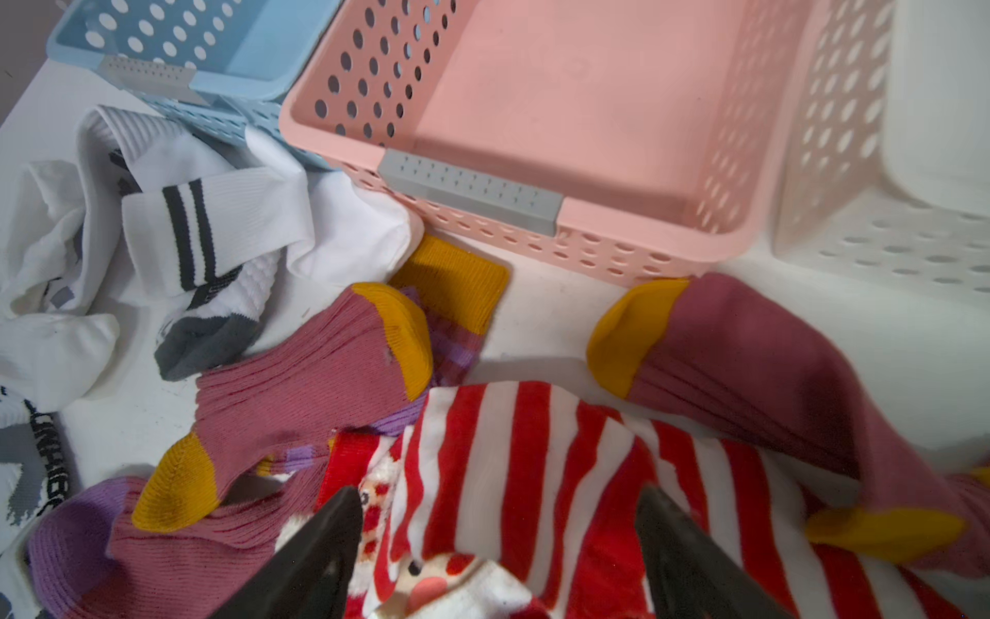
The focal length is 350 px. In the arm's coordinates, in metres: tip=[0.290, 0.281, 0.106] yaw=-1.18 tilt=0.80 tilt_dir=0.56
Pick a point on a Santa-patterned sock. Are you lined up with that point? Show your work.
Santa-patterned sock: pixel (509, 439)
Where the gripper would land, going straight down: (514, 485)
Offset right in the image ~ -0.002 m
Offset up in the image ~ 0.015 m
Image right, in the arm's axes = (cos(yaw), sin(yaw)) = (cos(-1.18), sin(-1.18)) = (0.381, -0.925)
Image up, in the arm's axes = (-sin(yaw), cos(yaw)) = (0.925, 0.381)
Move = offset right * image right + offset up * image up = -0.002 * (0.381, -0.925) + 0.015 * (0.925, 0.381) = (0.013, 0.008) m
Goal = tip + move = (0.290, 0.281) + (0.013, 0.008) = (0.303, 0.289) m
Distance to move = sqrt(0.013**2 + 0.008**2) = 0.015 m
Lined up (within 0.02 m)? 0.015 < 0.02, so yes
